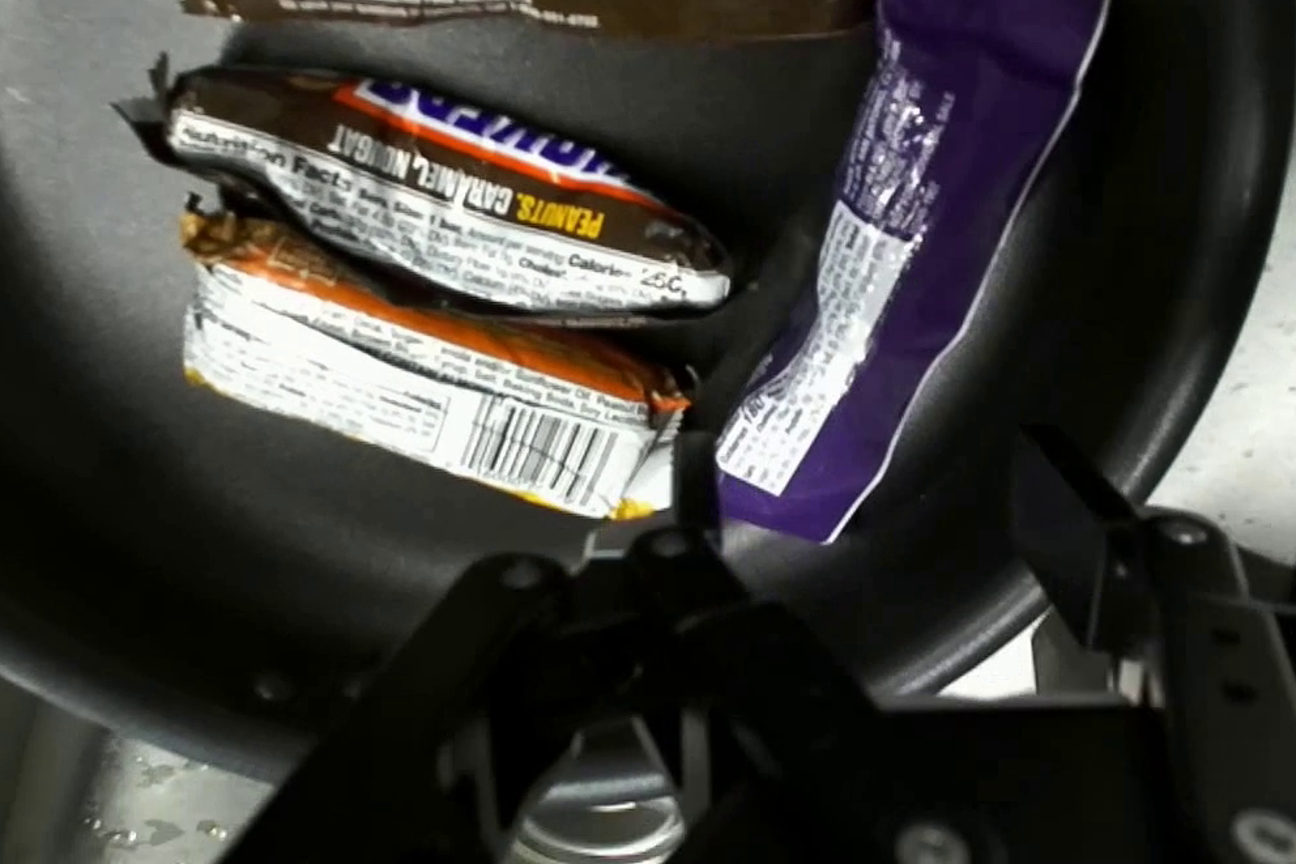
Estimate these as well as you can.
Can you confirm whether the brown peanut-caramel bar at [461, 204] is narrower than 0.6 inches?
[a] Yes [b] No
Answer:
[b]
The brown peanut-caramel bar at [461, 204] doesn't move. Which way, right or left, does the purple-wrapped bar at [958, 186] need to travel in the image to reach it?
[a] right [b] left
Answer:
[b]
